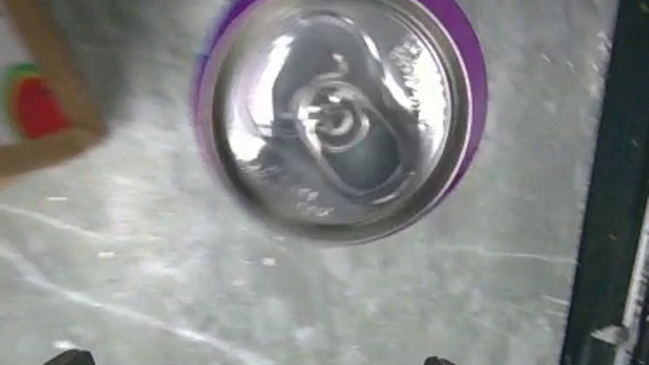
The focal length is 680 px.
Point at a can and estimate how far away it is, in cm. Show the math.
Pixel: (340, 97)
Opposite edges: (213, 30), (471, 160)
Size in the image = √((471 − 213)² + (160 − 30)²) = 289 px
Actual size ≈ 6.0 cm
Distance from the camera = focal length × actual size ÷ size in the image = 680 × 6.0 ÷ 289 = 14.1 cm
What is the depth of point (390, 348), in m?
0.281
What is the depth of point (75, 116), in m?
0.256
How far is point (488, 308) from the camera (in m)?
0.269
